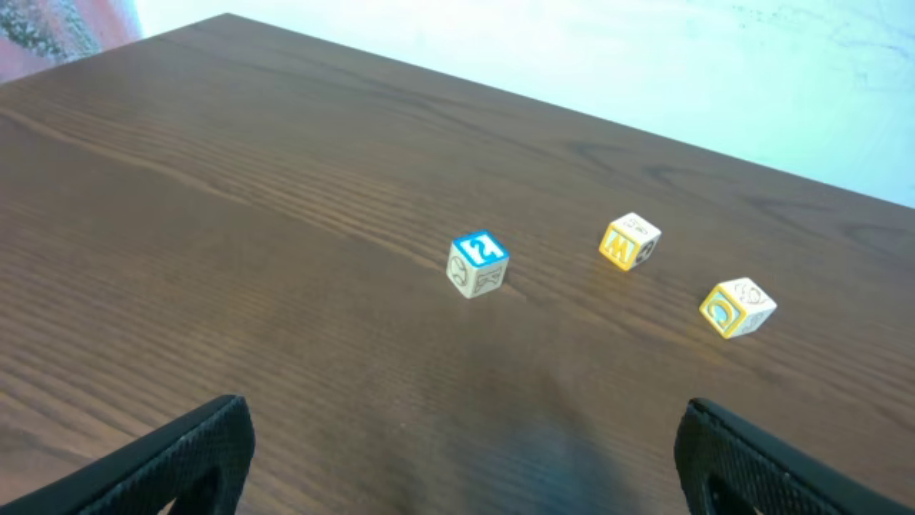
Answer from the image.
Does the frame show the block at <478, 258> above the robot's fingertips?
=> Yes.
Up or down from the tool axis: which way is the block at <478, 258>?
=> Down.
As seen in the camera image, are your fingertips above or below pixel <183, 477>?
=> Above.
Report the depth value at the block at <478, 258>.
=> About 303 mm.
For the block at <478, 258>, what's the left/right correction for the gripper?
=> Right by 11 mm.
